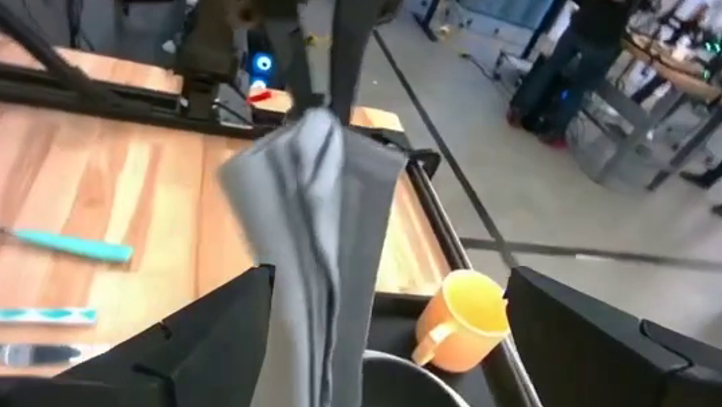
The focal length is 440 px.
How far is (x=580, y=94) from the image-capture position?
3.172m

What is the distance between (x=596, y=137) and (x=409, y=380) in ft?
11.666

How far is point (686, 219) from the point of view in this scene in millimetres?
3222

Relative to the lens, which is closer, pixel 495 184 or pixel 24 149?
pixel 24 149

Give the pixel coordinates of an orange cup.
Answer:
(466,316)

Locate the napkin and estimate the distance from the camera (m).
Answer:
[321, 285], 0.156 m

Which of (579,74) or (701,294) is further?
(579,74)

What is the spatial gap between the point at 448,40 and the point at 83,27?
3.774 m

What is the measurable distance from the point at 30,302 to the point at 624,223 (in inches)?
126.09

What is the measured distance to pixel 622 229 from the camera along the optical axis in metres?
2.788

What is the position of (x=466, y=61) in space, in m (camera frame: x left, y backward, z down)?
(-1.034, -4.328, -1.394)

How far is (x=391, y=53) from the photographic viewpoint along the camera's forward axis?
382.5 cm

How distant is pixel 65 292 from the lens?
41.8 centimetres

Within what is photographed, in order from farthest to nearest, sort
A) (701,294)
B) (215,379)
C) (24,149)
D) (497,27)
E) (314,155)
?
(497,27)
(701,294)
(24,149)
(314,155)
(215,379)

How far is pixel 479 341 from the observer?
0.446 m

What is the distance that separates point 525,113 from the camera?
135.56 inches

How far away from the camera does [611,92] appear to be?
3.167 metres

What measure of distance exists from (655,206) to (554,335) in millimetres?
3807

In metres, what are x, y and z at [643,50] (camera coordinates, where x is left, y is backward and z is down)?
(-1.891, -2.937, -1.022)
